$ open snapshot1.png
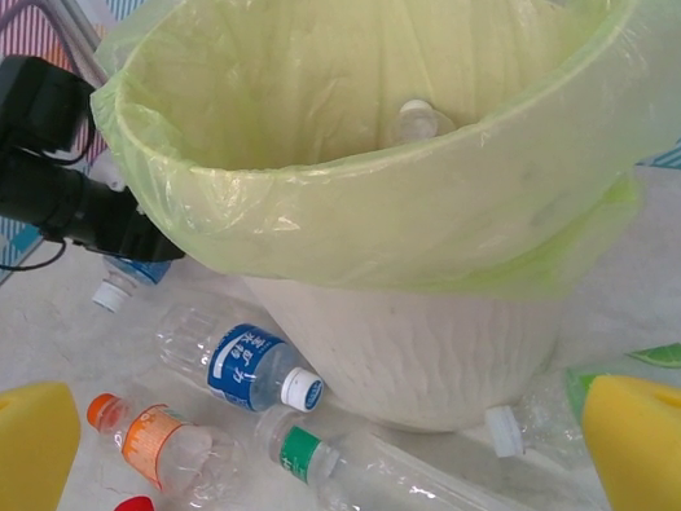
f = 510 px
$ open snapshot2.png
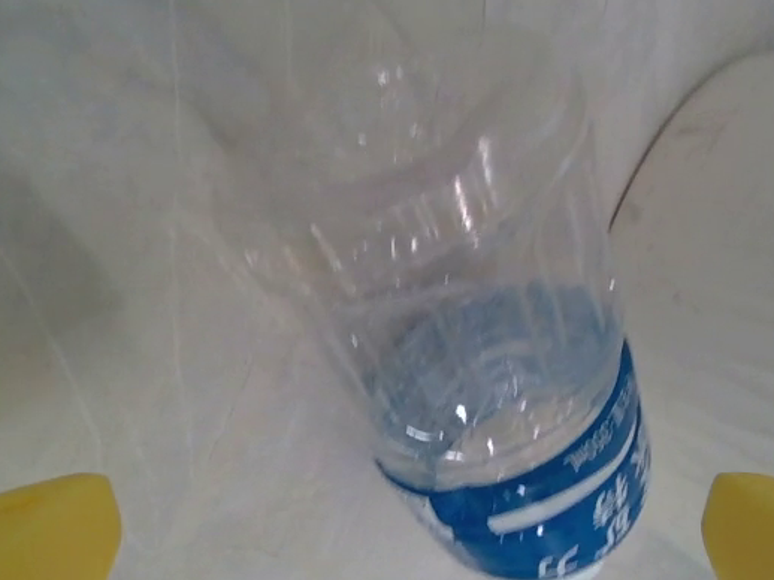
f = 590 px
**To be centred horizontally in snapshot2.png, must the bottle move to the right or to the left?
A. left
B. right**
A

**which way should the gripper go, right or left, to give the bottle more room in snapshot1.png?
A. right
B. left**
A

